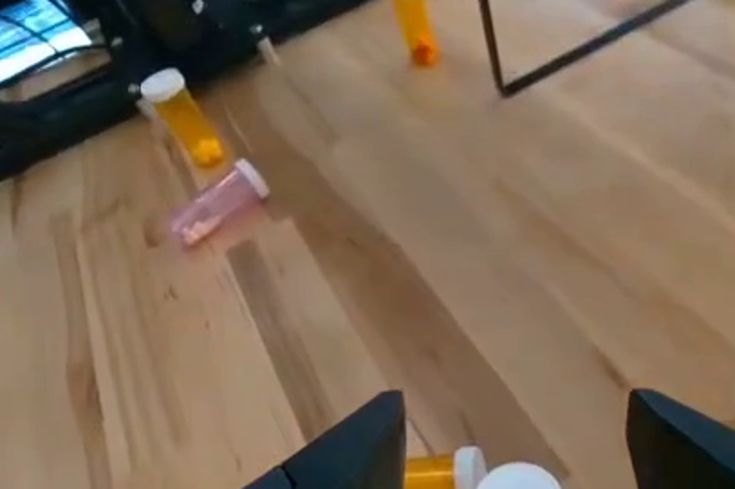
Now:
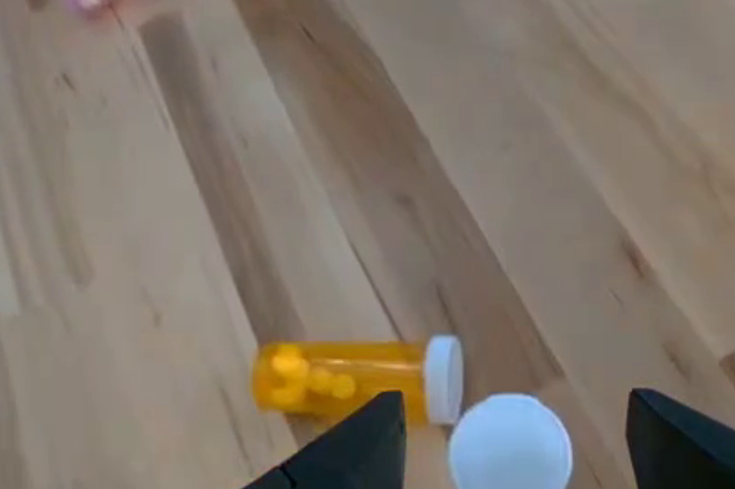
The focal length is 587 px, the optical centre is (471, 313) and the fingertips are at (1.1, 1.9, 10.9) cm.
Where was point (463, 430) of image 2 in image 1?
out of view
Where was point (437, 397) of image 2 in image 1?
out of view
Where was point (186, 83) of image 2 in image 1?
[261, 286]
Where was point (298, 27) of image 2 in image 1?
[344, 238]
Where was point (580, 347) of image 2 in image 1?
[579, 444]
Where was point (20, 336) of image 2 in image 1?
out of view
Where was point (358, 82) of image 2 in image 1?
[390, 270]
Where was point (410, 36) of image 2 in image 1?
[428, 234]
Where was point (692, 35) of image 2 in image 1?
[638, 209]
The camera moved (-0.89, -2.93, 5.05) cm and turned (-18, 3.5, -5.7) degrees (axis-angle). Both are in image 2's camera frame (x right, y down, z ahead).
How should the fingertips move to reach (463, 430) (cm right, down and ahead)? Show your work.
Same point in image 1: out of view, so can't triangulate
Estimated depth: about 12.6 cm
Right of the camera = (x - centre x) * depth / focal length = (463 - 471) * 12.6 / 587 = -0.2 cm
Down from the camera = (y - centre y) * depth / focal length = (430 - 313) * 12.6 / 587 = 2.5 cm
From the fingertips = (right, down, depth) - fingertips = (-0.2, 2.5, 12.6) - (1.1, 1.9, 10.9) = (-1.3, 0.6, 1.7) cm
Between the fingers? maybe
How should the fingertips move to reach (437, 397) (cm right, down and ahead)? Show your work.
Same point in image 1: out of view, so can't triangulate
Estimated depth: about 17.7 cm
Right of the camera = (x - centre x) * depth / focal length = (437 - 471) * 17.7 / 587 = -1.0 cm
Down from the camera = (y - centre y) * depth / focal length = (397 - 313) * 17.7 / 587 = 2.5 cm
From the fingertips = (right, down, depth) - fingertips = (-1.0, 2.5, 17.7) - (1.1, 1.9, 10.9) = (-2.1, 0.6, 6.8) cm
Between the fingers? no
